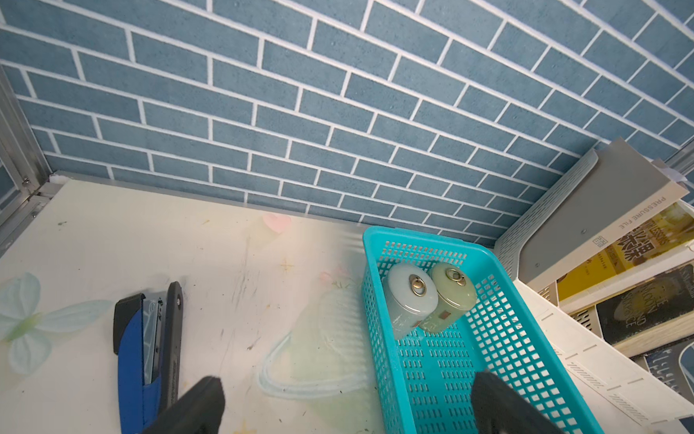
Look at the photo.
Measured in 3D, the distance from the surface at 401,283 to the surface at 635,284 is 43 centimetres.
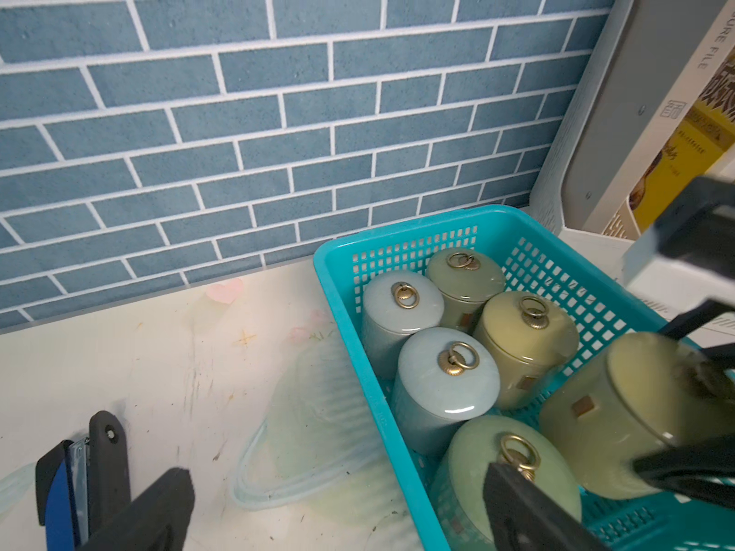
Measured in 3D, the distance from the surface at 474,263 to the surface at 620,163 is 18 centimetres.
